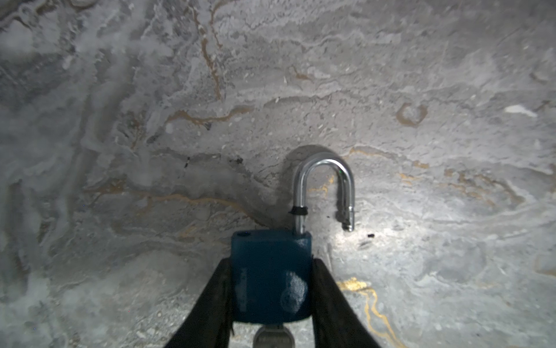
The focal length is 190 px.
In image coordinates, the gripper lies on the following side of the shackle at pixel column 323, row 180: left.
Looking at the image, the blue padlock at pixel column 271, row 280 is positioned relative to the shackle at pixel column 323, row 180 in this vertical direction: down.
